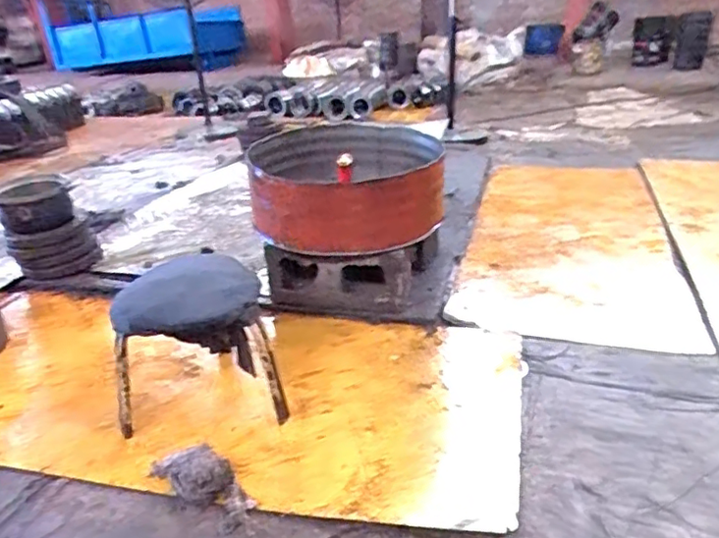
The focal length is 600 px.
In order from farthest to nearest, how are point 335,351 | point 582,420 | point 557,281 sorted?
point 557,281
point 335,351
point 582,420

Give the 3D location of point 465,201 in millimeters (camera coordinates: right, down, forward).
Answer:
(396, -252, 2263)

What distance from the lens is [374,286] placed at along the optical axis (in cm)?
152.2

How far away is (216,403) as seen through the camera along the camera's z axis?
1277 mm

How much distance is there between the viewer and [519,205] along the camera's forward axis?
225.1cm

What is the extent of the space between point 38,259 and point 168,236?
1.453 ft

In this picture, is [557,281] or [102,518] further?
[557,281]

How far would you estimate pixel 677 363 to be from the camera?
51.25 inches

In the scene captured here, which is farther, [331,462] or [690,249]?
[690,249]

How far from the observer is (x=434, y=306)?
1.52m

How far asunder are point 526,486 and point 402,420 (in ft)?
0.88

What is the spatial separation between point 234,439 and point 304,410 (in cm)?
14.8

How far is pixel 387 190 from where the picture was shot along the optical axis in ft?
4.67

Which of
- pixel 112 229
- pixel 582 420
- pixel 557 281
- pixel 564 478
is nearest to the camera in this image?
pixel 564 478

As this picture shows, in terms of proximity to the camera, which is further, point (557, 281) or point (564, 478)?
point (557, 281)

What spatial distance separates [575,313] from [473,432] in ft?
1.71

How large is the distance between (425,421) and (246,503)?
1.208 feet

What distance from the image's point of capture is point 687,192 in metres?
2.20

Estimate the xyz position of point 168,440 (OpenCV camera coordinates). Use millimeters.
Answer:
(-390, 350, 1230)

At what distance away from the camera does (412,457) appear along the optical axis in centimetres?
108.1

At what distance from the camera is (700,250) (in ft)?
5.91

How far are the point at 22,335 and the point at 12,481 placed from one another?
70.3 cm

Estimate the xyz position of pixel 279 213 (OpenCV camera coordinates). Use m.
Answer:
(-0.201, -0.139, 1.512)
